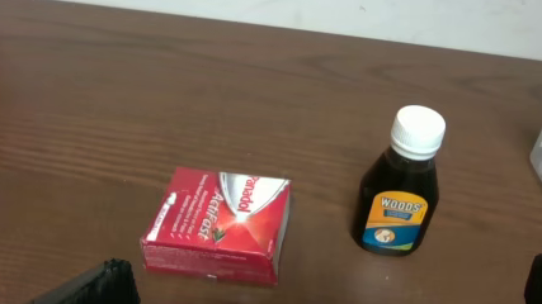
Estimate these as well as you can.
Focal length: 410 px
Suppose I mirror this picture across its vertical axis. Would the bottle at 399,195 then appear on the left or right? left
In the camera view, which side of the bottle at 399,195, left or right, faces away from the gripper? right
